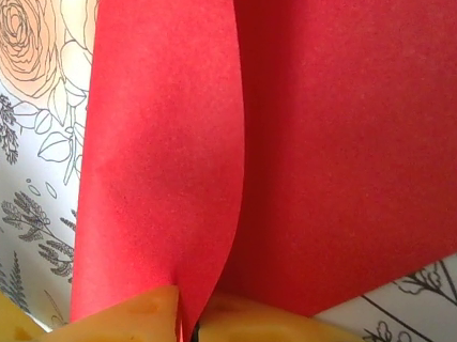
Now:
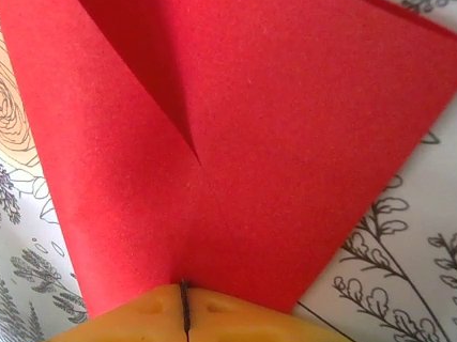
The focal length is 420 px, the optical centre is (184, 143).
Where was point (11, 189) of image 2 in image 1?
[12, 125]
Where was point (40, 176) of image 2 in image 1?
[44, 109]
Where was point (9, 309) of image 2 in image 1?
out of view
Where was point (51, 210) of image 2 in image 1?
[54, 147]
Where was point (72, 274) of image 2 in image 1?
[62, 218]
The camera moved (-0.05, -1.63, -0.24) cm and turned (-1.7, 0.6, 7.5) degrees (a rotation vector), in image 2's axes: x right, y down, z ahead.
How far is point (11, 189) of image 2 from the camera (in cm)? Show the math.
Match in image 1: (12, 125)
Lens distortion: small
With the camera's turn undone = (12, 125) rotated by (1.7, -0.6, -7.5) degrees = (5, 135)
Shift in y = 135 - 189 = -54 px
Pixels from centre = 135 - 143 = -8 px
Depth = (focal length × move down - pixels from centre × move ahead) / shift = (420 × (-1.63) - (-8) × (-0.24)) / (-54) = (-684.6 - 1.92) / (-54) = -686.52 / (-54) = 12.7 cm
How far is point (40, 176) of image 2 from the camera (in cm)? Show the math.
Match in image 1: (44, 109)
Lens distortion: small
With the camera's turn undone = (44, 109) rotated by (1.7, -0.6, -7.5) degrees = (35, 115)
Shift in y = 115 - 176 = -61 px
Pixels from centre = 115 - 143 = -28 px
Depth = (focal length × move down - pixels from centre × move ahead) / shift = (420 × (-1.63) - (-28) × (-0.24)) / (-61) = (-684.6 - 6.72) / (-61) = -691.32 / (-61) = 11.3 cm
